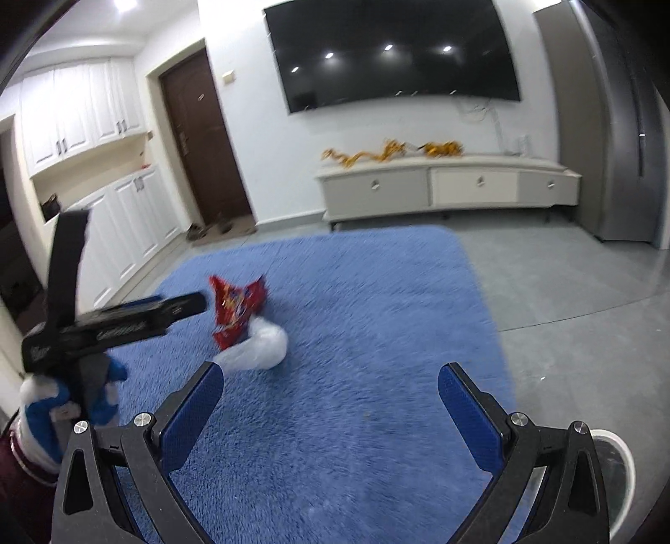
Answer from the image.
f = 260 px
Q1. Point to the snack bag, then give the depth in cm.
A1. 236,309, 27.7cm

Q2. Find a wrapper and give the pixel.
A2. 260,347

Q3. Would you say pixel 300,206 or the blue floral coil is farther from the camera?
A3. No blue floral coil in this image

